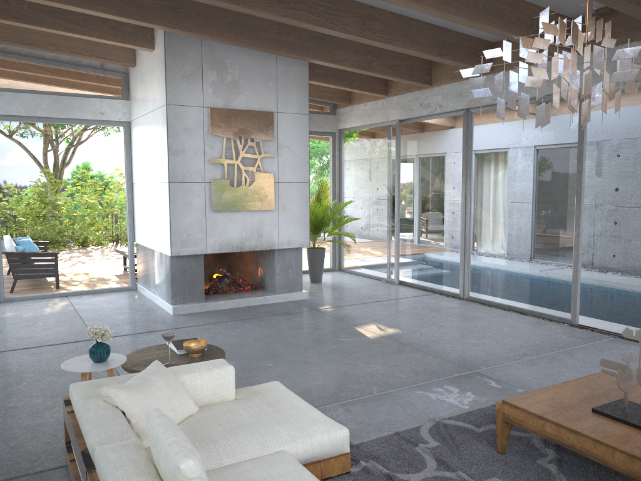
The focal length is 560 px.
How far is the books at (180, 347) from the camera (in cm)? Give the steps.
Edge pixels: (171, 341), (199, 339)
Actual size ≈ 21.2 cm
Size in pixels = √((199 − 171)² + (341 − 339)²) = 28 px
Depth = focal length × actual size / size in pixels = 560 × 21.2 / 28 = 424.0 cm
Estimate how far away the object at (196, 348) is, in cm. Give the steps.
Edge pixels: (183, 346), (207, 346)
Actual size ≈ 17.6 cm
Size in pixels = 207 − 183 = 24 px
Depth = focal length × actual size / size in pixels = 560 × 17.6 / 24 = 410.7 cm
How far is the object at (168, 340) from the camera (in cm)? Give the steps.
Edge pixels: (168, 332), (171, 366)
Actual size ≈ 23.2 cm
Size in pixels = √((171 − 168)² + (366 − 332)²) = 34 px
Depth = focal length × actual size / size in pixels = 560 × 23.2 / 34 = 382.1 cm
